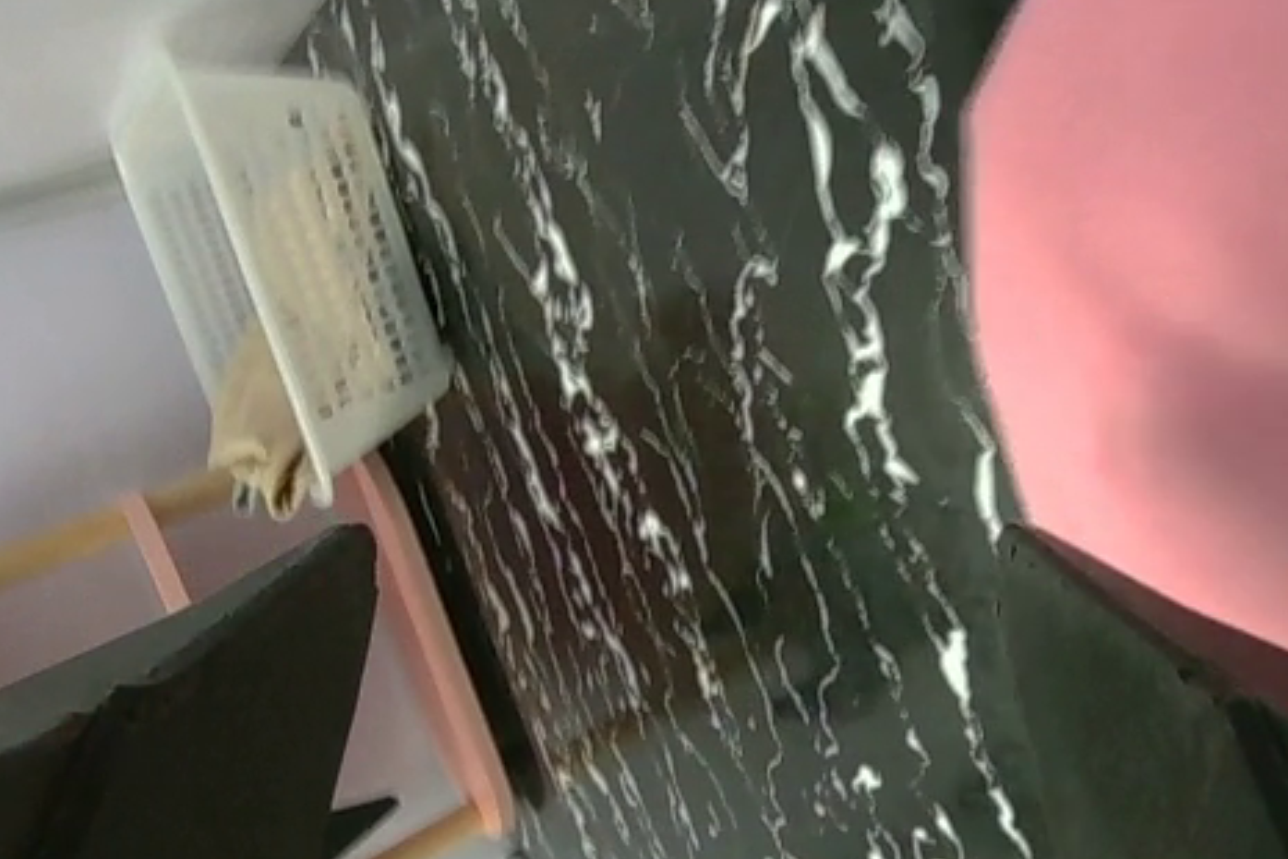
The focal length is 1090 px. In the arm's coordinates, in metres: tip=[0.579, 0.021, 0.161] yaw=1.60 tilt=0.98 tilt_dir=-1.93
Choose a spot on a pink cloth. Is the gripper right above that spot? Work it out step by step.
Pink cloth: at (1269, 170)
Going straight down, the gripper lands at: (1027, 376)
Error right in the image ≈ 0.024 m
Error up in the image ≈ 0.041 m
Image right, in the arm's axes = (cos(yaw), sin(yaw)) = (cos(1.60), sin(1.60)) = (-0.029, 1.000)
Image up, in the arm's axes = (-sin(yaw), cos(yaw)) = (-1.000, -0.029)
Move = error right × image right + error up × image up = 0.024 × (-0.029, 1.000) + 0.041 × (-1.000, -0.029) = (-0.042, 0.023) m
Target = tip + move = (0.579, 0.021) + (-0.042, 0.023) = (0.537, 0.044) m
Length of the move = √((-0.042)² + 0.023²) = 0.048 m
Lined up (within 0.02 m)? 0.048 ≥ 0.02, so no
